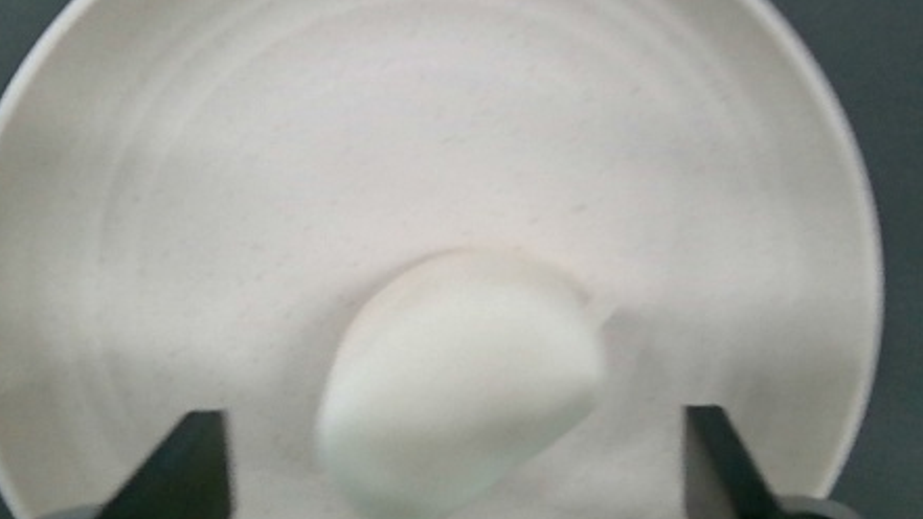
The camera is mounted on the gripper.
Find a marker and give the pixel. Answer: Not in frame
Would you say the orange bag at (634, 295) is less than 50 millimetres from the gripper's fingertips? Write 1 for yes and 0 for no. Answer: Orange bag not found
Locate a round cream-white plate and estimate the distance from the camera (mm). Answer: (210, 170), 189 millimetres
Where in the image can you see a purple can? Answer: No purple can in view
